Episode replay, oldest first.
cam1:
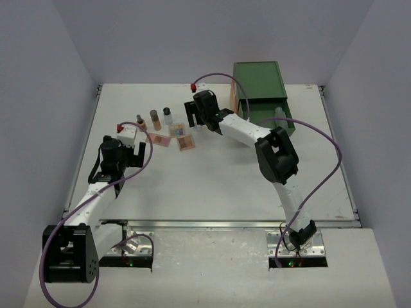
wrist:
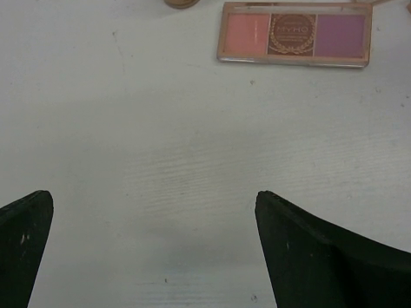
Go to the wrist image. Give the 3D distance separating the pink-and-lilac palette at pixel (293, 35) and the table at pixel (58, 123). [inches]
7.8

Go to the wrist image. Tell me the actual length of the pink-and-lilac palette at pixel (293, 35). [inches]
4.1

